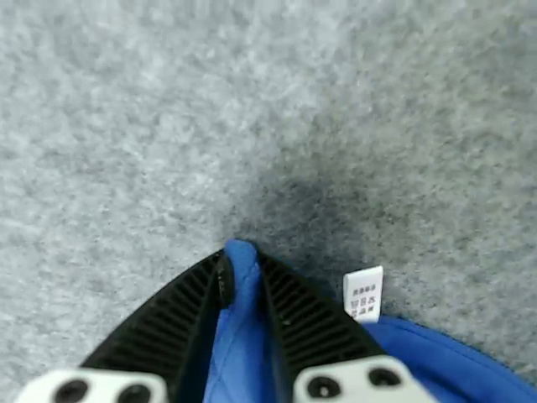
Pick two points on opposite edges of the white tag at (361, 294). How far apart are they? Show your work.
True size: about 1.3 cm
Edges: (343, 294), (381, 294)
Size in pixels = 381 - 343 = 38 px
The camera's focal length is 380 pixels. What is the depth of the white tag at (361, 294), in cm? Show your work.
Distance = focal length * true size / size in pixels = 380 * 1.3 / 38 = 13.0 cm
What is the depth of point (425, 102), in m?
0.102
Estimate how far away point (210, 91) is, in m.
0.105
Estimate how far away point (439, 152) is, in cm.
10.8
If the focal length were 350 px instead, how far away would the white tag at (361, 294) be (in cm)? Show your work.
Distance = focal length * true size / size in pixels = 350 * 1.3 / 38 = 12.0 cm
